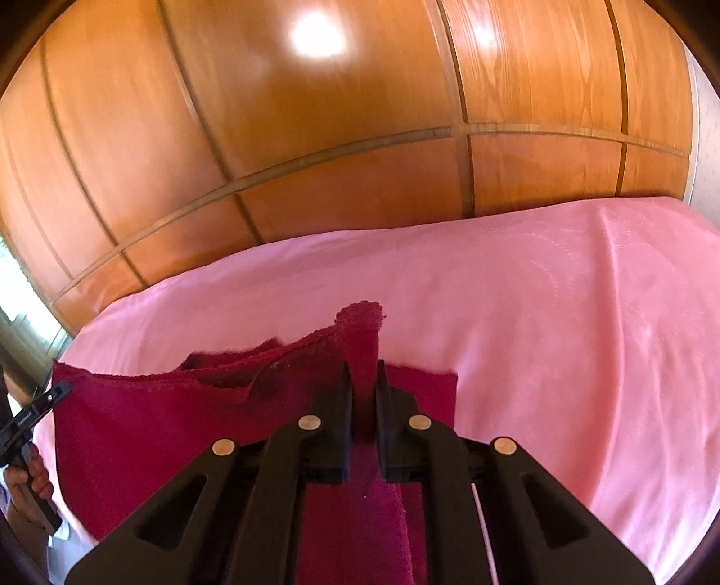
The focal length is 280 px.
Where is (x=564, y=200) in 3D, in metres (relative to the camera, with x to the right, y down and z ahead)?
(0.395, -0.198, 0.405)

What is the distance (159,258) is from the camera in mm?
523

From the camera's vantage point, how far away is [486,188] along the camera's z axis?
41.5 cm

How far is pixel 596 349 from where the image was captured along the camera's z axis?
0.648 ft

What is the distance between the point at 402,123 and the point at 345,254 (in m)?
0.22

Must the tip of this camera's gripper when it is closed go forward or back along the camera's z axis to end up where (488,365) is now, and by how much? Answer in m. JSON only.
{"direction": "forward", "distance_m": 0.100}

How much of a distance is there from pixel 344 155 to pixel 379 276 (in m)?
0.20

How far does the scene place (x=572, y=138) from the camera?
31.4 centimetres

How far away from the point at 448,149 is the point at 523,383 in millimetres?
350

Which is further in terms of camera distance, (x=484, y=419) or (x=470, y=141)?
(x=470, y=141)

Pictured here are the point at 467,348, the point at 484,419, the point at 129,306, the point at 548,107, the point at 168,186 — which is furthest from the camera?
the point at 129,306

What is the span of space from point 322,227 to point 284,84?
25.9cm

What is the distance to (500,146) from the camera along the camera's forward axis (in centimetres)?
35.7

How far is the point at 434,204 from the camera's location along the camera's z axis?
44.3cm

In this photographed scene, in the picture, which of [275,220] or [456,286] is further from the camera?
[275,220]

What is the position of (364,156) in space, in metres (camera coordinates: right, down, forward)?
(0.007, -0.226, 0.389)

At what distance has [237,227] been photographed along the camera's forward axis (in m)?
0.48

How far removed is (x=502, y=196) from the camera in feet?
1.38

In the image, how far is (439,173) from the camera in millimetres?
402

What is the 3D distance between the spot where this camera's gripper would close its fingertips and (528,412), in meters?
0.16

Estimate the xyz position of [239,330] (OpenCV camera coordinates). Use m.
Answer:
(-0.162, 0.036, 0.349)

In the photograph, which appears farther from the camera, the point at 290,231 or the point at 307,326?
the point at 290,231

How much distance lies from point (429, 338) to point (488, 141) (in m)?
0.33

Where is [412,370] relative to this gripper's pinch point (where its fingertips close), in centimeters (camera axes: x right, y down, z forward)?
(4.5, 2.2, 10.7)

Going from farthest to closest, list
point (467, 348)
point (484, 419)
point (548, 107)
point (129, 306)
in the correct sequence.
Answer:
point (129, 306) > point (548, 107) > point (467, 348) > point (484, 419)

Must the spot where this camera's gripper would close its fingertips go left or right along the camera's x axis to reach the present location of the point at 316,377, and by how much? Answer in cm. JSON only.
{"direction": "left", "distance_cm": 2.3}

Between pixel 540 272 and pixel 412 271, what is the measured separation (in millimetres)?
162
